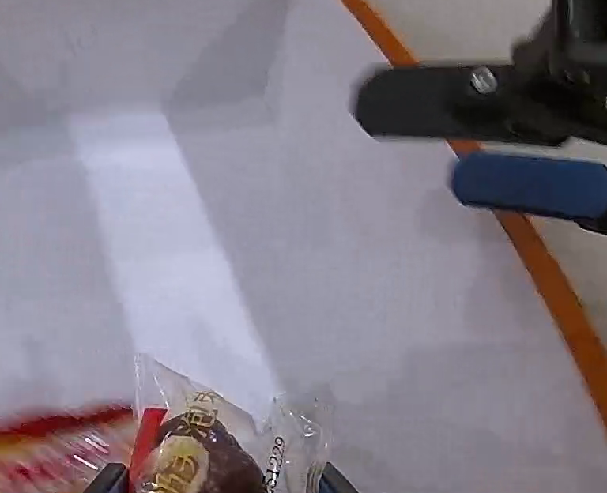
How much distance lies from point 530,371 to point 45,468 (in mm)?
172

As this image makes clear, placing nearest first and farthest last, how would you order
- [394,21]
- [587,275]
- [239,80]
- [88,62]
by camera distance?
[88,62], [239,80], [587,275], [394,21]

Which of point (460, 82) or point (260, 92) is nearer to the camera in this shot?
point (460, 82)

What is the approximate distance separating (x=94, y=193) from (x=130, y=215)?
0.077ft

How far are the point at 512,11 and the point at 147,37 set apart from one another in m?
0.46

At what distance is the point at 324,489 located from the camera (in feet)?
0.40

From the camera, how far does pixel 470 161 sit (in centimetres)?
18.3

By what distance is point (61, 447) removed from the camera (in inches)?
7.31

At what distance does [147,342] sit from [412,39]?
409 millimetres

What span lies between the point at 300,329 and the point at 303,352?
0.01 m

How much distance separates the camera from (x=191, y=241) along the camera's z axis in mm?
283

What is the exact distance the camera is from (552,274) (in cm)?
18.5

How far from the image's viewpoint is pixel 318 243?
303 mm

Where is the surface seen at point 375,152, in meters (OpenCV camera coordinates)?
(0.032, -0.042, 0.261)

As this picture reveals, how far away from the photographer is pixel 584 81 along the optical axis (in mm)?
77

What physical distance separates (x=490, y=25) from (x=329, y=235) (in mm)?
381

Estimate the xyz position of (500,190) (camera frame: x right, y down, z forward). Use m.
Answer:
(0.061, -0.018, 0.175)

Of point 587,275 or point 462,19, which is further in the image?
point 462,19

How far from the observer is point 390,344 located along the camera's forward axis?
0.899 ft

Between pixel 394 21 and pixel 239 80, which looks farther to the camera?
pixel 394 21

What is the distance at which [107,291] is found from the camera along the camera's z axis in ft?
0.84

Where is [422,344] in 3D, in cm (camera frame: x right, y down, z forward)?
(5.2, 4.1, 25.1)

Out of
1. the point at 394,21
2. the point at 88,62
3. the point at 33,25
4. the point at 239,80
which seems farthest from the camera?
the point at 394,21
